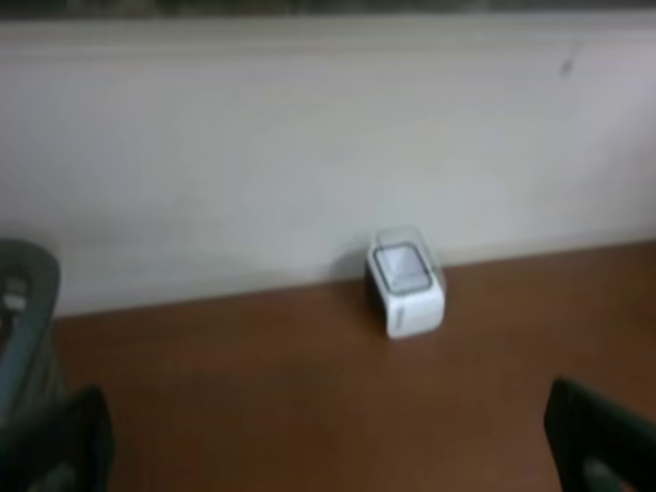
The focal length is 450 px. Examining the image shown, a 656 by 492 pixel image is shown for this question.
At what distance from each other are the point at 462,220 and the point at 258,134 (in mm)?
365

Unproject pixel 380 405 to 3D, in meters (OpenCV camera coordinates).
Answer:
(0.065, 0.195, 0.541)

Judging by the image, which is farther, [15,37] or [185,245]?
[185,245]

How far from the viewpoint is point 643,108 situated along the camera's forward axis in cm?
66.5

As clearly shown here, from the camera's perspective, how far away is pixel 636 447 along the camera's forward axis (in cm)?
6.7

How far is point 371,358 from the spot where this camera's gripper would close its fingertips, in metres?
0.517

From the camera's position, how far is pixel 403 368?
1.916 ft

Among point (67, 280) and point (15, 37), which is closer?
point (15, 37)

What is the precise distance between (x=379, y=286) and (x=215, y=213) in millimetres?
250

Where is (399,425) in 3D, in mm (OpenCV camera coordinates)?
(85, 212, 520)

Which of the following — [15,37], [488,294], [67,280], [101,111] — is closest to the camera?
[15,37]

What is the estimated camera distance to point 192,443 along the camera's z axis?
49.6 centimetres

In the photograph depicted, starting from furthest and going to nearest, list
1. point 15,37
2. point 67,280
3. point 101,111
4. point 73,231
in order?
1. point 67,280
2. point 73,231
3. point 101,111
4. point 15,37

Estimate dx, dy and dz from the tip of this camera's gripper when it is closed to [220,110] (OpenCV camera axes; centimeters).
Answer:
(-12.9, -19.8, 44.1)

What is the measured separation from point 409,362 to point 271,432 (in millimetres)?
202

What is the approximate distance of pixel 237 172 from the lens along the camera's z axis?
0.591 metres

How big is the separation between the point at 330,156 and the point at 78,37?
12.37 inches

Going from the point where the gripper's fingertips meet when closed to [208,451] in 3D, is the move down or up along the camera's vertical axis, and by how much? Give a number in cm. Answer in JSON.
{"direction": "down", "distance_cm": 19.4}

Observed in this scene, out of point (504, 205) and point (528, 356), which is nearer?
point (528, 356)

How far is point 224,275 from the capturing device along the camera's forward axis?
2.283ft

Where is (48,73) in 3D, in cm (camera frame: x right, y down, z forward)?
(-29.8, -18.5, 47.3)

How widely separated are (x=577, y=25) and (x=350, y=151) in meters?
0.331

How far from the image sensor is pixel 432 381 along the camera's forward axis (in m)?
0.567

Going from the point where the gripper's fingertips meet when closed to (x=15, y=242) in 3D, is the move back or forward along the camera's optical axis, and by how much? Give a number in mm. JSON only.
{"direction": "forward", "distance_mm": 225}

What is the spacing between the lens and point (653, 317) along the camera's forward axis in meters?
0.667

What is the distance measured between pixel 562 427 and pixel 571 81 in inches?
25.84

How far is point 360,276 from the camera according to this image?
2.483 ft
